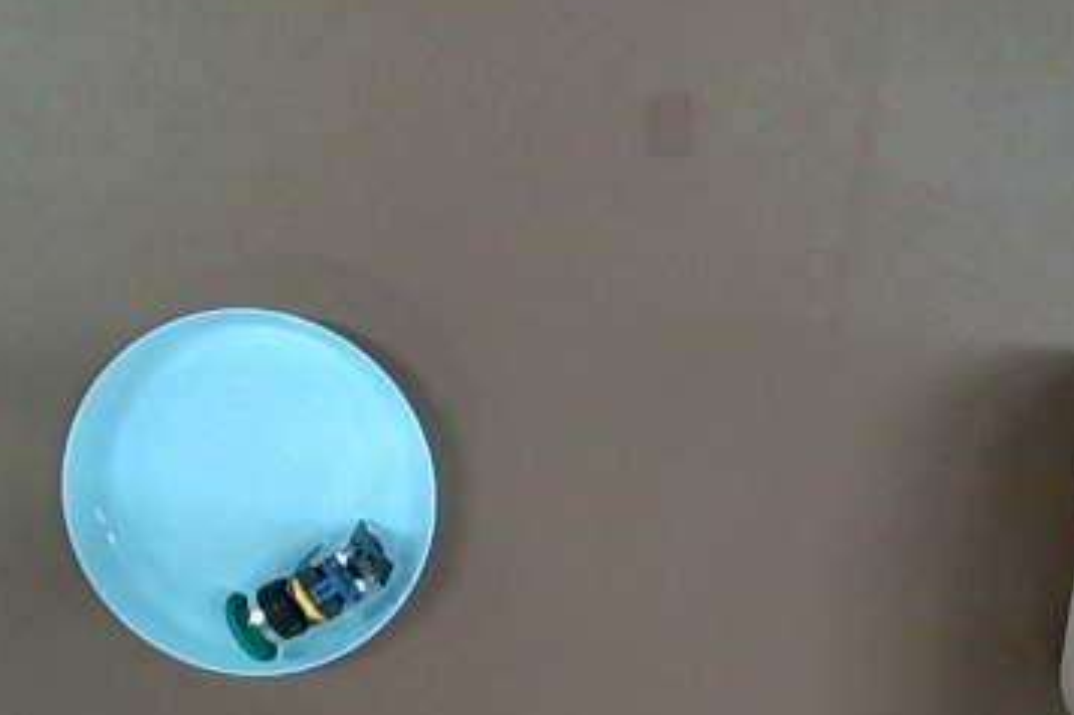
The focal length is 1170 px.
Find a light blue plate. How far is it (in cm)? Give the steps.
Position in the image: (239, 435)
Edge pixels: (64, 493), (435, 493)
Span in the image = 435 - 64 = 371 px
Physical span ≈ 18.5 cm
Distance from the camera = focal length * physical span / span in the image = 1170 * 18.5 / 371 = 58.3 cm
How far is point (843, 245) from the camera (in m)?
0.57
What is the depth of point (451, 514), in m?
0.59
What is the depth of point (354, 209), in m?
0.57
